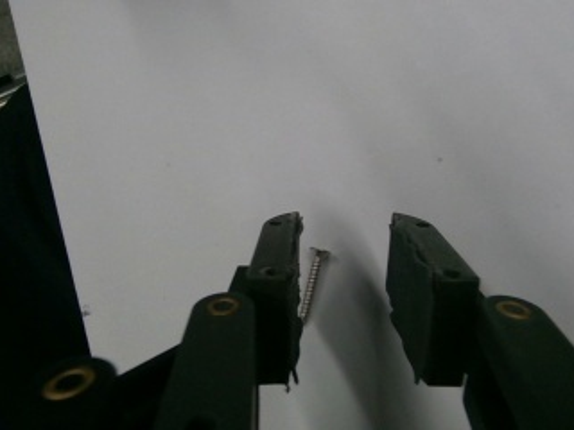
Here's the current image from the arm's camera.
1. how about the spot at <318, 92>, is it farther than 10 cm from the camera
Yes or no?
yes
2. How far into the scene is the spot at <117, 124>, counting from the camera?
15.3 cm
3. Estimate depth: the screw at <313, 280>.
11.9 cm
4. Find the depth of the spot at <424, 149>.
12.8 cm
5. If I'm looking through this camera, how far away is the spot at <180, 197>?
13.8 cm
